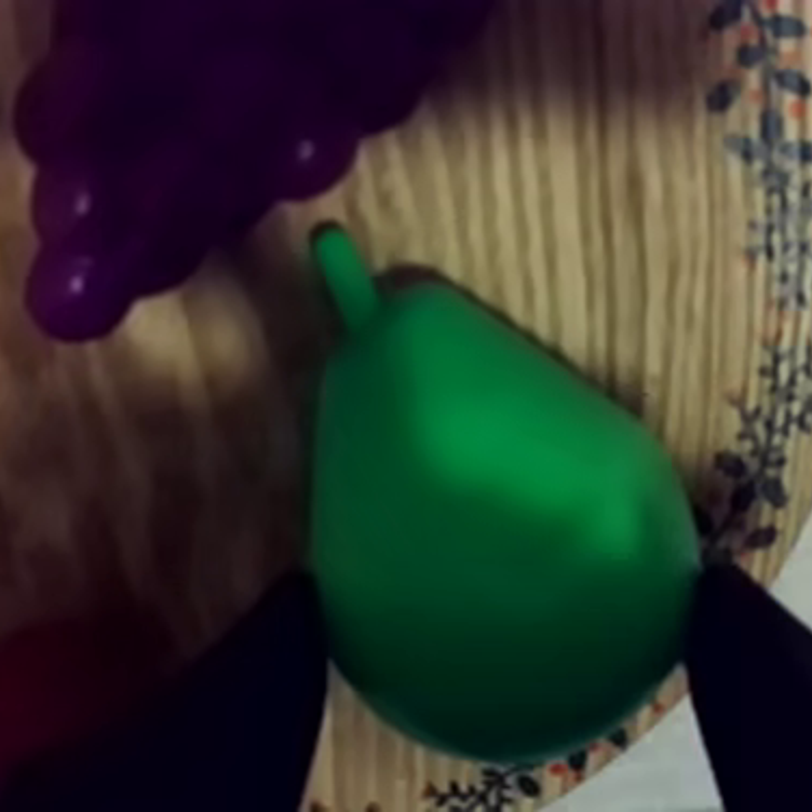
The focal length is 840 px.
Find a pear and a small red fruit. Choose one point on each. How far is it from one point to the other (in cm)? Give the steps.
Pear: pixel (486, 497), depth ≈ 12.1 cm
Small red fruit: pixel (44, 689), depth ≈ 14.0 cm
Difference in the image plane ≈ 9.7 cm
Depth difference = 14.0 - 12.1 = 1.9 cm
Distance = sqrt(difference in the image plane^2 + depth difference^2) = sqrt(9.7^2 + 1.9^2) = 9.9 cm
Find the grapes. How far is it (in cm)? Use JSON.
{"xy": [206, 132], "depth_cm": 10.9}
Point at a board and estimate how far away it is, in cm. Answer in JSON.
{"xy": [791, 260], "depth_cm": 16.6}
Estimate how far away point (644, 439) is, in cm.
13.7
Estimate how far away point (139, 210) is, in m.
0.113
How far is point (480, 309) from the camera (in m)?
0.151
